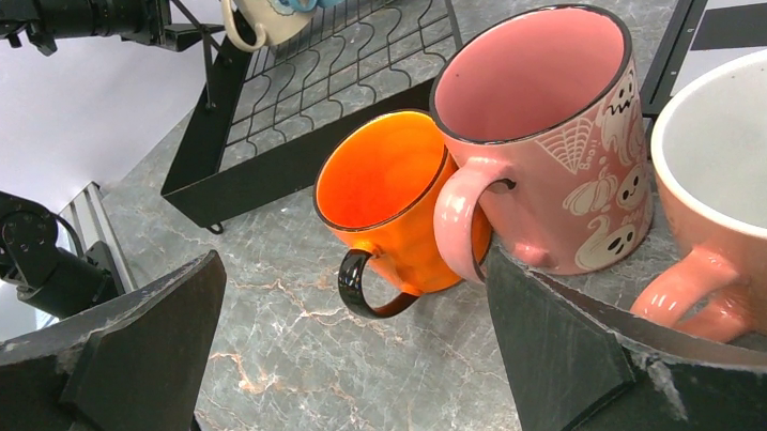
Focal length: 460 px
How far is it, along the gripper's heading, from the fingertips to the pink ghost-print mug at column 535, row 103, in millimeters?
Something like 121 mm.
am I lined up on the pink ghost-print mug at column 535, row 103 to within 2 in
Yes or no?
no
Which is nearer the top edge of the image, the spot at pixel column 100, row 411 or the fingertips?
The fingertips are closer to the top edge than the spot at pixel column 100, row 411.
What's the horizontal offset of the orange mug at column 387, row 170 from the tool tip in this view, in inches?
My estimate is 0.8 in to the right.
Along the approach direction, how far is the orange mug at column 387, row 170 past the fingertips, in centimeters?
Looks like 12.9 cm.
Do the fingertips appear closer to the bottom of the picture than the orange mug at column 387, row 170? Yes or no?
Yes.
